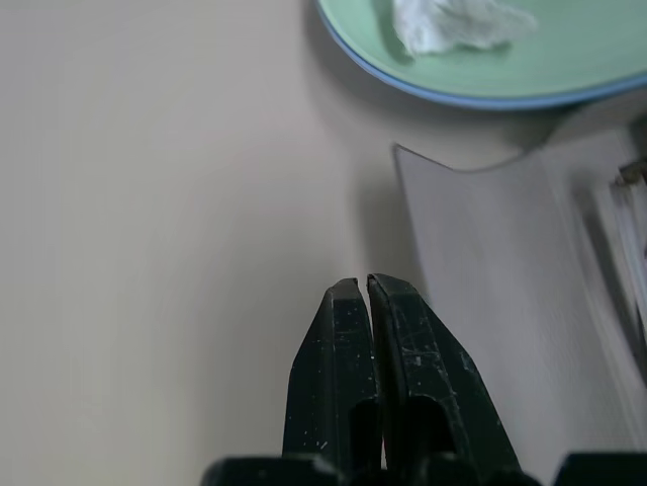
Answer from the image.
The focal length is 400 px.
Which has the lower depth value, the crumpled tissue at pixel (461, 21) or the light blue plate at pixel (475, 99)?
light blue plate

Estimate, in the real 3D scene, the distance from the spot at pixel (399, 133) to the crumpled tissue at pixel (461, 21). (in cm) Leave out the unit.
5.0

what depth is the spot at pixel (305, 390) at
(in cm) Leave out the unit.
6.4

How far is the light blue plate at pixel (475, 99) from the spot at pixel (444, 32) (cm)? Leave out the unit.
4.5

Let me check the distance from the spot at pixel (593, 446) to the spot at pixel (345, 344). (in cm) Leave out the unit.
10.7

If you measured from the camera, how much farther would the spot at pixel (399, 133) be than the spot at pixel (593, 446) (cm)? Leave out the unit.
5.3

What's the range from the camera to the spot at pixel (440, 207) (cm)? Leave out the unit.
14.4

